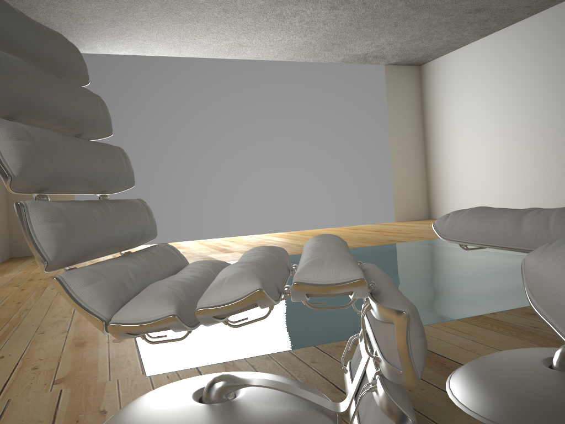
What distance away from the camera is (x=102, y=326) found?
82 centimetres

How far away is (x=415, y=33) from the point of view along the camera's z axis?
6169mm

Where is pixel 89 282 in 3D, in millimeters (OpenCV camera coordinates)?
(-336, 148, 852)

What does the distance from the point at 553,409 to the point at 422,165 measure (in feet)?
23.3

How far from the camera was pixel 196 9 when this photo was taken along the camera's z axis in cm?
494

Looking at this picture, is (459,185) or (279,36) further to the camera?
(459,185)

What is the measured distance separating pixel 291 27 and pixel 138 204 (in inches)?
192

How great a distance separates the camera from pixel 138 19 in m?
5.10

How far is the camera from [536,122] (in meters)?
5.84

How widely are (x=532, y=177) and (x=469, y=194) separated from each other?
1110mm

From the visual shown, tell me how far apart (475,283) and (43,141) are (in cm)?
216

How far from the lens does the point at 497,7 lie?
17.9 feet

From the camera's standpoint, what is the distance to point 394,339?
809mm

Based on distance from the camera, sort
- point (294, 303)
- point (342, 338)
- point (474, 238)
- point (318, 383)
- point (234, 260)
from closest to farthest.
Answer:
point (474, 238) < point (318, 383) < point (342, 338) < point (294, 303) < point (234, 260)

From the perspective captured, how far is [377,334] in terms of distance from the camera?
3.05 feet

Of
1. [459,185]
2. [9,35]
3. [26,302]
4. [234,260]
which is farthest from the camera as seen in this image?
[459,185]

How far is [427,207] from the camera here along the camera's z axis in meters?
7.83

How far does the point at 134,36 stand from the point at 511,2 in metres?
4.20

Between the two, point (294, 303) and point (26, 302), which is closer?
point (294, 303)

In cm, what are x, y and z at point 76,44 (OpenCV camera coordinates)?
(-242, -180, 575)

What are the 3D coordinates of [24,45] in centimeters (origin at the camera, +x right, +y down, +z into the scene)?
(-57, -34, 108)

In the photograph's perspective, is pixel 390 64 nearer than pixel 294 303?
No

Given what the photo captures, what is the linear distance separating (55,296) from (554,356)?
2.66 m
